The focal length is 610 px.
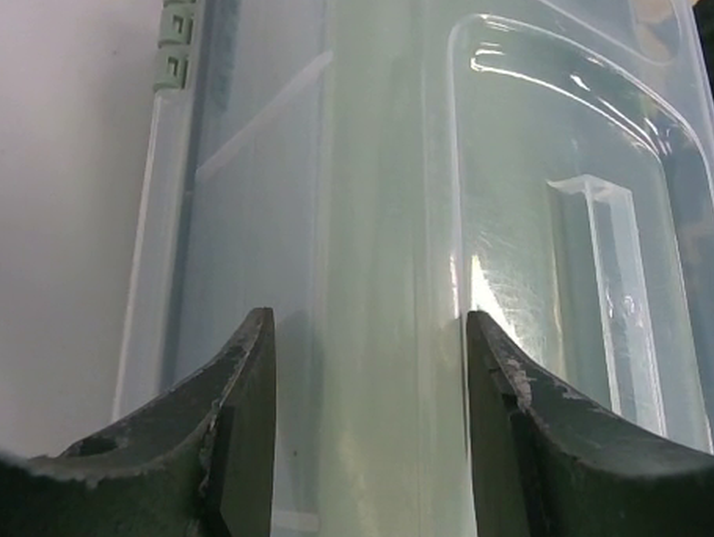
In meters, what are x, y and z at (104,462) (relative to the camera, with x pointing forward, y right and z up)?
(0.065, -0.026, -0.020)

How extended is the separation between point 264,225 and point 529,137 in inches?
4.17

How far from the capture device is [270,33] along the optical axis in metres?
0.185

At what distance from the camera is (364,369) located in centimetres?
14.8

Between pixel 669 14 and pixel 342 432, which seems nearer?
pixel 342 432

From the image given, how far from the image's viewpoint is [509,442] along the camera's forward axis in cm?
9.6

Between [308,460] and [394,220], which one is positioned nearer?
[308,460]

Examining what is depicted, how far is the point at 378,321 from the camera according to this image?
15.3 centimetres

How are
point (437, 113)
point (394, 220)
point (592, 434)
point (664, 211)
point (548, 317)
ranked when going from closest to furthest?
point (592, 434) → point (394, 220) → point (437, 113) → point (548, 317) → point (664, 211)

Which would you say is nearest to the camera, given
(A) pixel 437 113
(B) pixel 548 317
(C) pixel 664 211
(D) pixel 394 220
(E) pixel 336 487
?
(E) pixel 336 487

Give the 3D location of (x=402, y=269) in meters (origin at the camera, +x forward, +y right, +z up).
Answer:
(0.159, 0.012, 0.000)

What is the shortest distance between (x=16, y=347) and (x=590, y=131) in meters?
0.256

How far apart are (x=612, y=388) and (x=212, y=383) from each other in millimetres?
153

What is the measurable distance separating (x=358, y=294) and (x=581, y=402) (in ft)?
0.238

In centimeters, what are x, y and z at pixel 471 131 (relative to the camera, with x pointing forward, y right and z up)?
(20.1, 3.8, 4.6)

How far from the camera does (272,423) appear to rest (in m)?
0.121

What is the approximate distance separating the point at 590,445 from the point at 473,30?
0.172m

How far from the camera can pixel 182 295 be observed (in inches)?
7.91

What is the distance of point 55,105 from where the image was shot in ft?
0.987

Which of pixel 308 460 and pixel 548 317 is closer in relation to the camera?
pixel 308 460

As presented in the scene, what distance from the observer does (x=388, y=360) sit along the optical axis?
5.97 inches

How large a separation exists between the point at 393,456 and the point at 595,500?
0.303ft

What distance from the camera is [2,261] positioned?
27.3 cm
